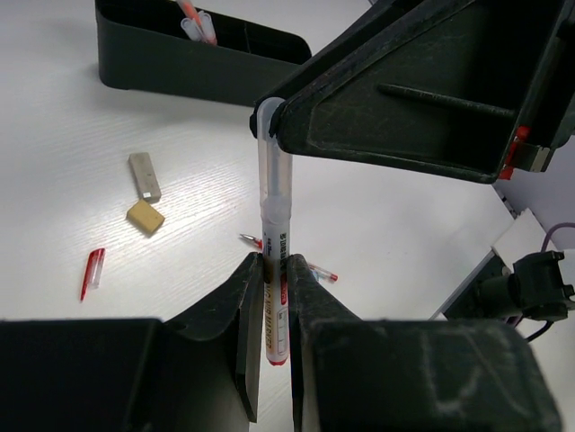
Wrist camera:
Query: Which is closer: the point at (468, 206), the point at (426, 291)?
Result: The nearer one is the point at (426, 291).
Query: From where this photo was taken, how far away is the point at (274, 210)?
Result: Looks like 13.0 cm.
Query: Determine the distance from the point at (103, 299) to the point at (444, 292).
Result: Estimated: 47.0 cm.
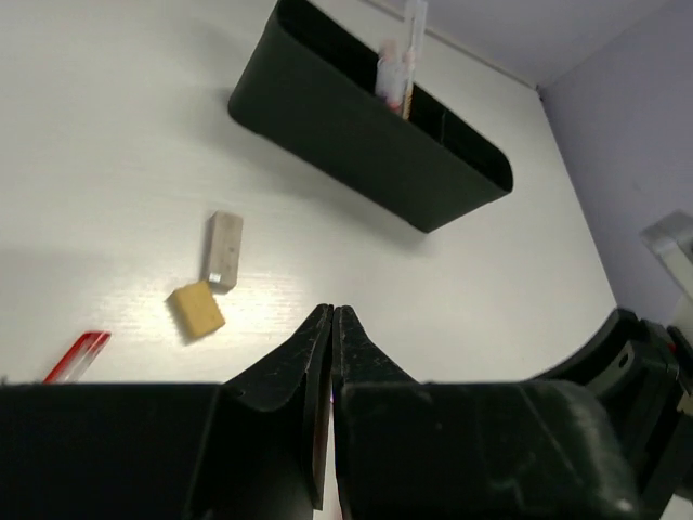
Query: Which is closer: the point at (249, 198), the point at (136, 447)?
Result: The nearer one is the point at (136, 447).
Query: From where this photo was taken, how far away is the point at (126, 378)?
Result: Looks like 23.6 cm.
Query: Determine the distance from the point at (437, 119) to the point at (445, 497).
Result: Estimated: 36.0 cm.
